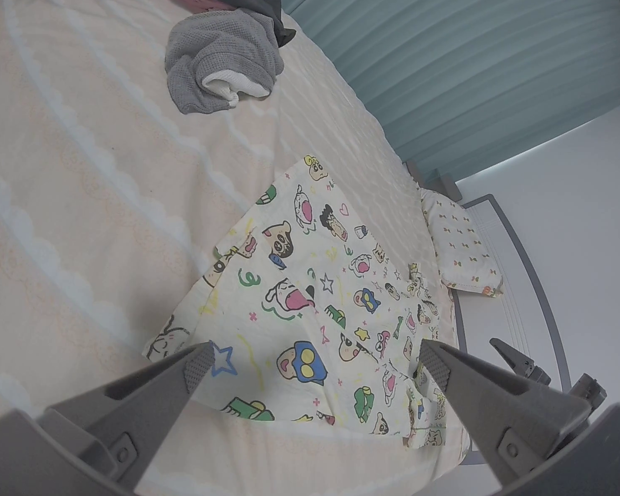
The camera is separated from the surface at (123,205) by 5.0 inches.
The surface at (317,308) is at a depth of 8.9 inches.
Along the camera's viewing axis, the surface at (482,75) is 34.9 inches out.
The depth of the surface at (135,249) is 5.0 inches.
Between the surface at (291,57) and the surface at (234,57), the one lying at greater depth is the surface at (291,57).
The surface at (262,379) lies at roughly 5.7 inches from the camera.
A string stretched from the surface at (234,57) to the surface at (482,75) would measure 63.8 inches.
